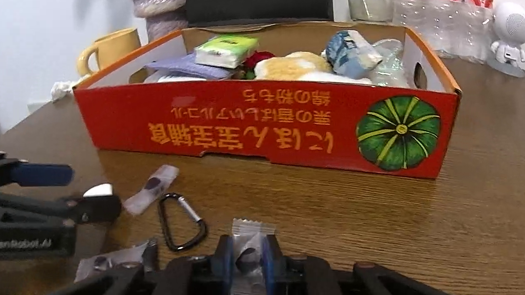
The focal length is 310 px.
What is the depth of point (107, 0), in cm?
68.1
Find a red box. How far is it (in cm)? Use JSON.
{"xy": [396, 131], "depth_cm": 18.8}
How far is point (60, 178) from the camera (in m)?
0.23
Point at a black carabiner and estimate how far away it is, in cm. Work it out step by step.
Location: (180, 199)
Edge pixels: (163, 234), (193, 209)
Span in the image = sqrt((193 - 163)^2 + (234 - 209)^2) = 39 px
True span ≈ 2.6 cm
Distance from the camera = focal length * true span / span in the image = 310 * 2.6 / 39 = 20.7 cm
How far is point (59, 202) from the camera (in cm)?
15.9
